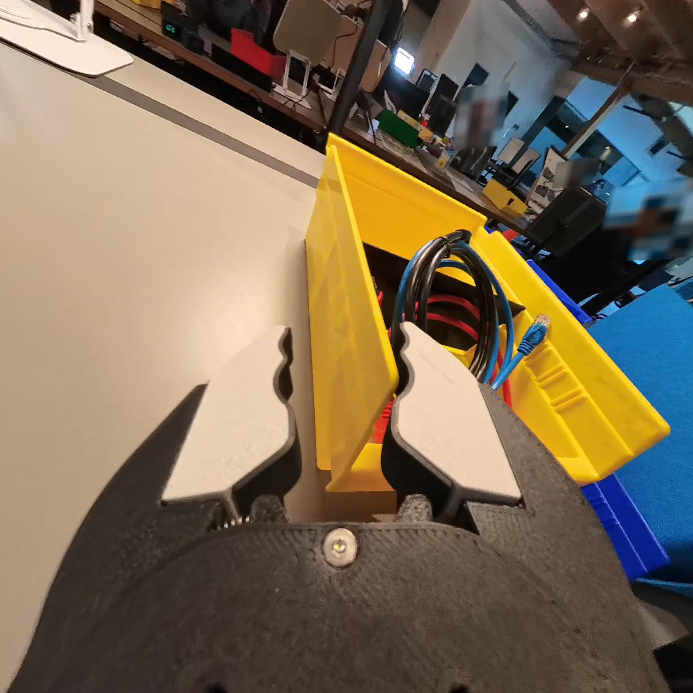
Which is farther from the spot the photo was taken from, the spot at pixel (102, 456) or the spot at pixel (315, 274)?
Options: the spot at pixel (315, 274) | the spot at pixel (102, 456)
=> the spot at pixel (315, 274)
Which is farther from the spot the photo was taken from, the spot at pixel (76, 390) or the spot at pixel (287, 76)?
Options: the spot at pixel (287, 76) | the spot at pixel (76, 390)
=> the spot at pixel (287, 76)
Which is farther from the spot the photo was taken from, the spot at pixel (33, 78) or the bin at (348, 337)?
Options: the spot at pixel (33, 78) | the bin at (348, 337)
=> the spot at pixel (33, 78)
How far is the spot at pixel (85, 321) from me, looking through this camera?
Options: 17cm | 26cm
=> 17cm
